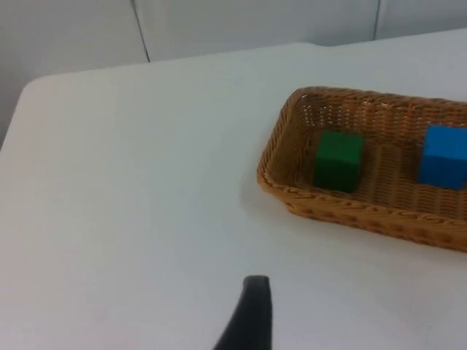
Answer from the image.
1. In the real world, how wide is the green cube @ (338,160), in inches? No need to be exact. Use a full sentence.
Edge to edge, the green cube @ (338,160) spans 2 inches.
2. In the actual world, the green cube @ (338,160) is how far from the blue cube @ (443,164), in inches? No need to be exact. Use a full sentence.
A string stretched from the green cube @ (338,160) to the blue cube @ (443,164) would measure 4 inches.
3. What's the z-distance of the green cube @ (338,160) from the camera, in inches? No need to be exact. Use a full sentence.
The range from the camera to the green cube @ (338,160) is 19 inches.
